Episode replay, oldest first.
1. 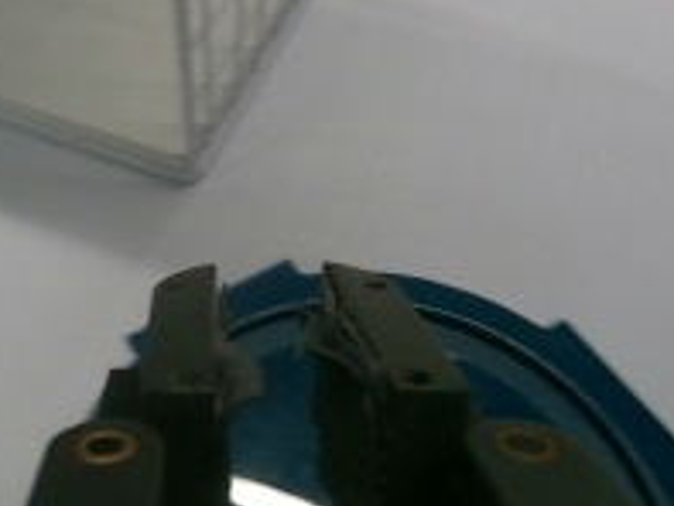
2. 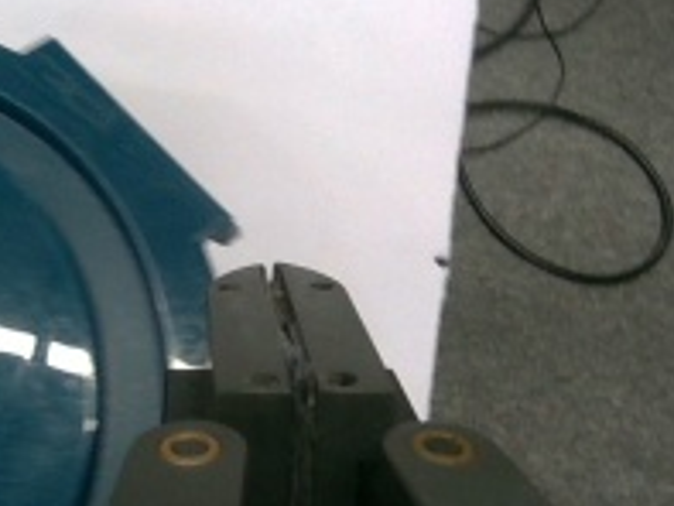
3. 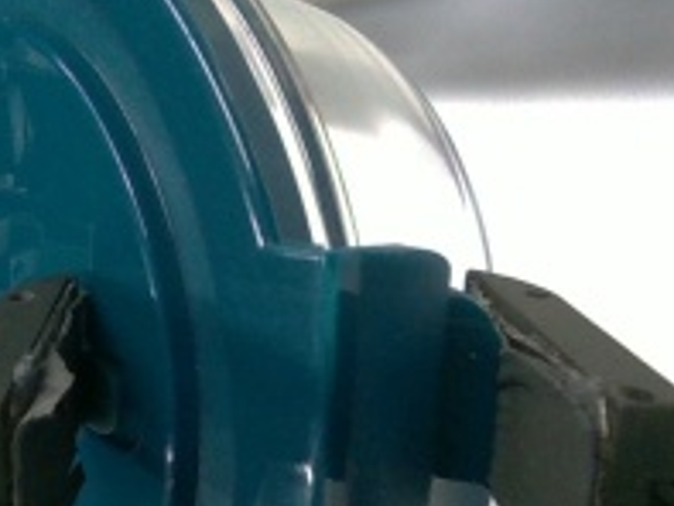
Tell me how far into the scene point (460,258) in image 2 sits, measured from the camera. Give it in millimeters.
Looks like 1013 mm.
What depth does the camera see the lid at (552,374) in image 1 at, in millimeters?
Around 193 mm.
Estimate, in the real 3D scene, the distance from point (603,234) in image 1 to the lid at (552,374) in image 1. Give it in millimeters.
Best guess: 136 mm.
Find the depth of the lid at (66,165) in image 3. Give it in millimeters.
Estimated at 96 mm.
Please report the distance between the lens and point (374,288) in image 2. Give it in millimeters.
Looks like 201 mm.
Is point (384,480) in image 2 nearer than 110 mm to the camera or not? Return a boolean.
true
